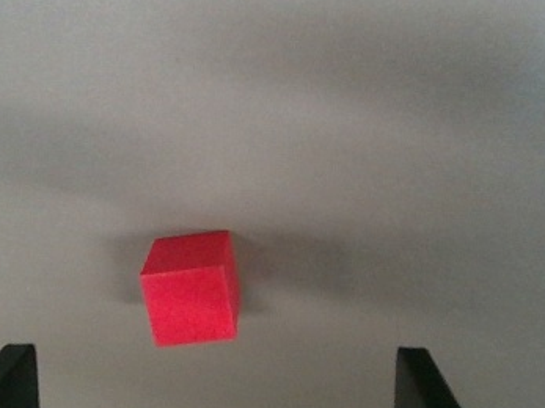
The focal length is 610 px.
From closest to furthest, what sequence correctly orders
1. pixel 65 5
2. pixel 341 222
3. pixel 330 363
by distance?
1. pixel 65 5
2. pixel 341 222
3. pixel 330 363

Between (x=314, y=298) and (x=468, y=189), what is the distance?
3.27 inches

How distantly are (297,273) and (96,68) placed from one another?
124 millimetres

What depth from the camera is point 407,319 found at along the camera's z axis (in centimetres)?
28.2

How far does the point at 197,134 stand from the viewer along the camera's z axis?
253 millimetres

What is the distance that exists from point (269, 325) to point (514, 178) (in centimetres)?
12.6

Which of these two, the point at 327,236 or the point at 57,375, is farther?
the point at 57,375

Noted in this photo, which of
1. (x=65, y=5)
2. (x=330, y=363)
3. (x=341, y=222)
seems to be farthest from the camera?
(x=330, y=363)

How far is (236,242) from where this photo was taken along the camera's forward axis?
0.27 meters

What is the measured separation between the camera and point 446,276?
274 mm

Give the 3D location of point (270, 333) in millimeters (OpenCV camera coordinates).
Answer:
(-1, 59, 287)

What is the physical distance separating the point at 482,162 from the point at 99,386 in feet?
0.68

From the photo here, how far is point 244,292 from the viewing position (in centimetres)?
27.9

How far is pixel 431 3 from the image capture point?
23.2 cm

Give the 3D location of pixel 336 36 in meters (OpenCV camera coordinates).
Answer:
(0.025, -0.066, 0.237)

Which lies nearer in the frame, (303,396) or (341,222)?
(341,222)

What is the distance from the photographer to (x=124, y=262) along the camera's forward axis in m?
0.28

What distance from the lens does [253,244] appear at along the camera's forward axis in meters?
0.27

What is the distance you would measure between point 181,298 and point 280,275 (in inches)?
2.06

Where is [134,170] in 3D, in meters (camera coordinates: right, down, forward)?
(-0.059, -0.015, 0.259)

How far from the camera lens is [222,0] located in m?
0.23

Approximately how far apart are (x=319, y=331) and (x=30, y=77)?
6.67 inches

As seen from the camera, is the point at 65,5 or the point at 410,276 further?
the point at 410,276
